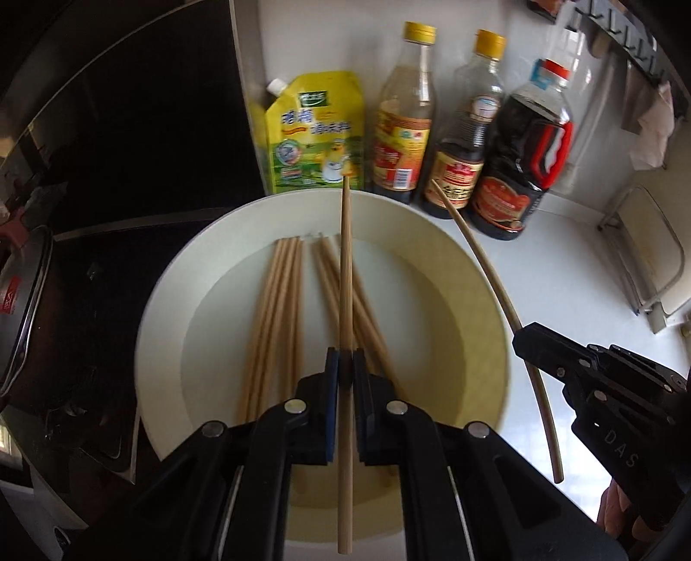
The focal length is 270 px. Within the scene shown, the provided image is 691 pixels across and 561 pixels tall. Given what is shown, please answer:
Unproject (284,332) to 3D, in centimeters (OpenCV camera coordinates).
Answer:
(-5.3, 3.8, 22.6)

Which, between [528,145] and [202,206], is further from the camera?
[202,206]

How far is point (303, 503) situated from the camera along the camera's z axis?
152mm

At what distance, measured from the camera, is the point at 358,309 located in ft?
0.776

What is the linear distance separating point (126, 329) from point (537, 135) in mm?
537

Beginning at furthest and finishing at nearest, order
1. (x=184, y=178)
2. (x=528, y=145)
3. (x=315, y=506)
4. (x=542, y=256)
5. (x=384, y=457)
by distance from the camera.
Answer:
(x=542, y=256) → (x=184, y=178) → (x=528, y=145) → (x=315, y=506) → (x=384, y=457)

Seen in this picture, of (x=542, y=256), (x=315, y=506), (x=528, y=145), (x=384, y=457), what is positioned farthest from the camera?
(x=542, y=256)

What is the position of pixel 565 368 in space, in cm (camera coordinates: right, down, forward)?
(11.3, 4.0, 9.6)

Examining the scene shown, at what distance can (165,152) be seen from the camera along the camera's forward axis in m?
0.245

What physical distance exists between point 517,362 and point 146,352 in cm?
35.5

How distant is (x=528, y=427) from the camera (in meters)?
0.199

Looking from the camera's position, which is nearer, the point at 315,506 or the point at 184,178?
the point at 315,506

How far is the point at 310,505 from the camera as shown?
15.2 cm

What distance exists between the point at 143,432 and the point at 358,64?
0.481m

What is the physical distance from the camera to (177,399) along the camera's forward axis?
0.182 metres

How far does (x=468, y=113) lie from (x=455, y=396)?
0.282m

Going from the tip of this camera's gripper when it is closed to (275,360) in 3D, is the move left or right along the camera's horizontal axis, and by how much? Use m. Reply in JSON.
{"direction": "left", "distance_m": 0.058}

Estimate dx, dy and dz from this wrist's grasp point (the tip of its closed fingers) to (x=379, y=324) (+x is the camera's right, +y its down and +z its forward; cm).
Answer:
(3.1, -0.3, 10.5)

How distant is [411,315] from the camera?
241mm

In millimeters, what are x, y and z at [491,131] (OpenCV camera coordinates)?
(175, -188, 240)

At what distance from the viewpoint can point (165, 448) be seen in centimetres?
12.7

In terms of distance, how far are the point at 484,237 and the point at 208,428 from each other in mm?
374

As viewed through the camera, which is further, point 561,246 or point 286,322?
point 561,246

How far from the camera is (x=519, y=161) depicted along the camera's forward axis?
0.779 feet

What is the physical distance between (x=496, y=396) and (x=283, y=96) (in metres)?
0.382

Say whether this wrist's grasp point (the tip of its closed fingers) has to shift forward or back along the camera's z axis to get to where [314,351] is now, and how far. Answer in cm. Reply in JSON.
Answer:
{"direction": "forward", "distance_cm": 9.1}

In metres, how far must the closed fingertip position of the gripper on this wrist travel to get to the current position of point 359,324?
0.101
